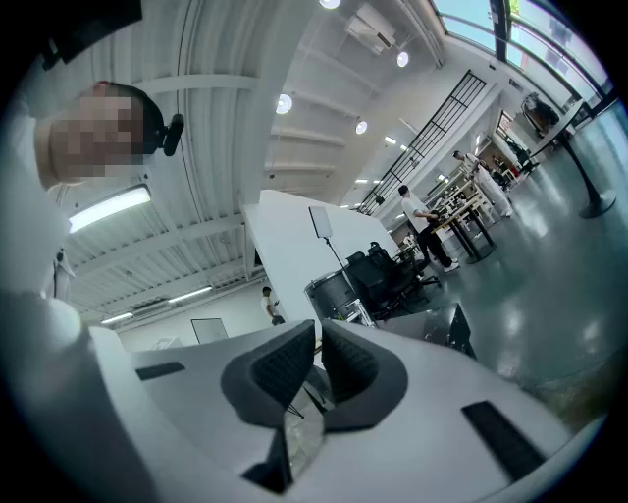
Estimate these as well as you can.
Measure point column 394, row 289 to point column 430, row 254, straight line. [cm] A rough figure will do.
126 centimetres.
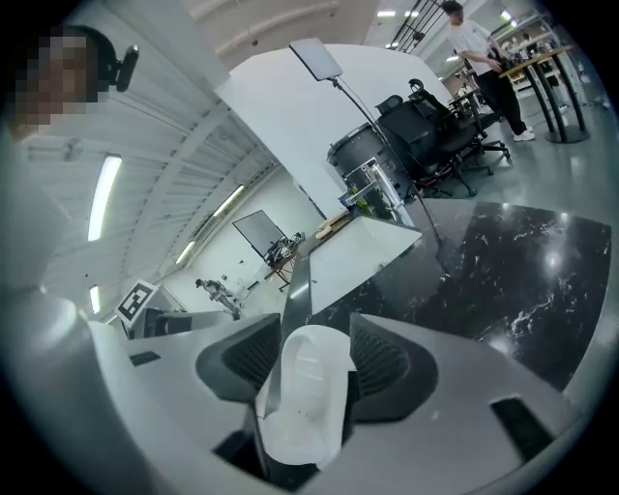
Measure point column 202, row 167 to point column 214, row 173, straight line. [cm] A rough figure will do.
49 centimetres.
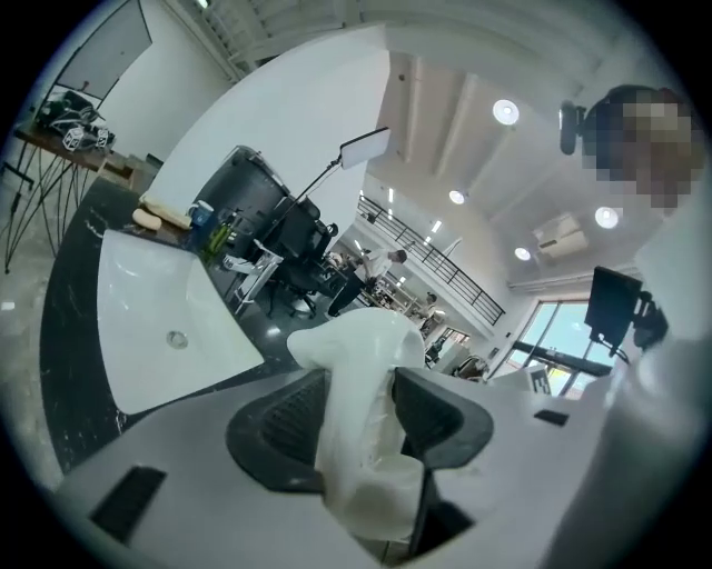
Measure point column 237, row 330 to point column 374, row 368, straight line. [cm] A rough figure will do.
40 centimetres.
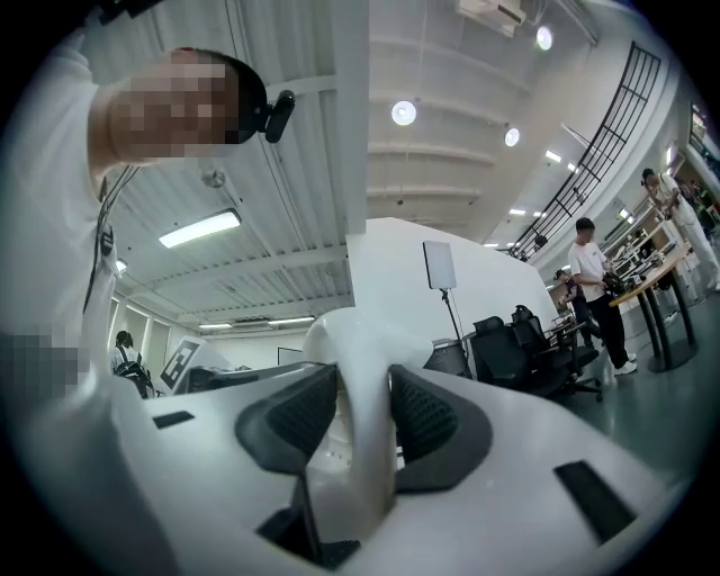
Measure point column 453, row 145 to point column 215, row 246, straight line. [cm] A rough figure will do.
610 centimetres.
